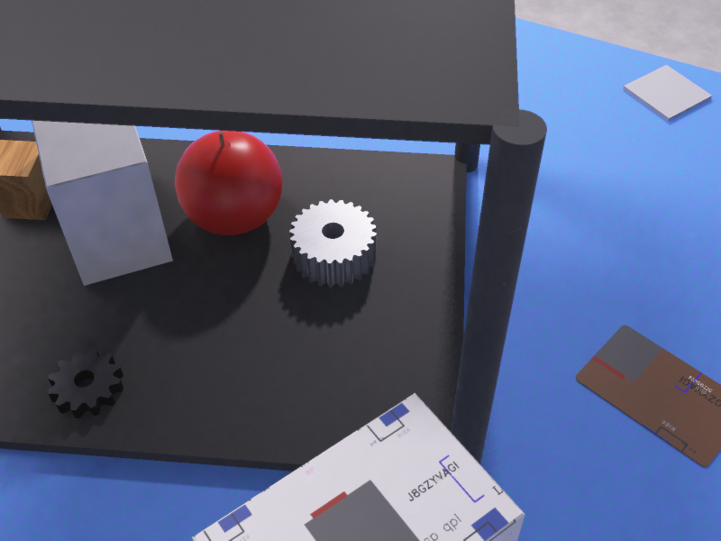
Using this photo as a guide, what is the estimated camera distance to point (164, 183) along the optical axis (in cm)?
61.7

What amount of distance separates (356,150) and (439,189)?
70 mm

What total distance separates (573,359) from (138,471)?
0.848ft

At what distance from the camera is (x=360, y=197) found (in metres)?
0.61

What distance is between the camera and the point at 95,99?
29.7 cm

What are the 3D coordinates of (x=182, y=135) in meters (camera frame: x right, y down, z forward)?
(-0.133, -0.100, 0.662)

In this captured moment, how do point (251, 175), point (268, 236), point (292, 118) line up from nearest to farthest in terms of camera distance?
1. point (292, 118)
2. point (251, 175)
3. point (268, 236)

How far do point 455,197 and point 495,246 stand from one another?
11.41 inches

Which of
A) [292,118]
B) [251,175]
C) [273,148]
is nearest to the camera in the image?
[292,118]

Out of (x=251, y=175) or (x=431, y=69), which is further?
(x=251, y=175)

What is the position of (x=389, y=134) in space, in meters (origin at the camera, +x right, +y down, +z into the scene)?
(0.010, -0.045, 0.294)

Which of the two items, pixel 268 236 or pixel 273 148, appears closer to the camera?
pixel 268 236

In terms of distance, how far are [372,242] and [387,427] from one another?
0.24 metres

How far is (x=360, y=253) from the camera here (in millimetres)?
542

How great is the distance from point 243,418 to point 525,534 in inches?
6.45

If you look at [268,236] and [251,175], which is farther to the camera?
[268,236]

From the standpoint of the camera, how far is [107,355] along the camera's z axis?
1.681 feet

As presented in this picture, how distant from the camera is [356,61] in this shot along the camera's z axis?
30.9 cm

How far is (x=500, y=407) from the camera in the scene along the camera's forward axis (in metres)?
0.51

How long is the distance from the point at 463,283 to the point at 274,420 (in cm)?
14.9

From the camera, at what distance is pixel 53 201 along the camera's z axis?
50.0 cm

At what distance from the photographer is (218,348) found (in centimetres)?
52.6

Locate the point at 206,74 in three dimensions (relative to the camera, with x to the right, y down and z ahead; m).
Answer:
(-0.053, -0.068, 0.306)
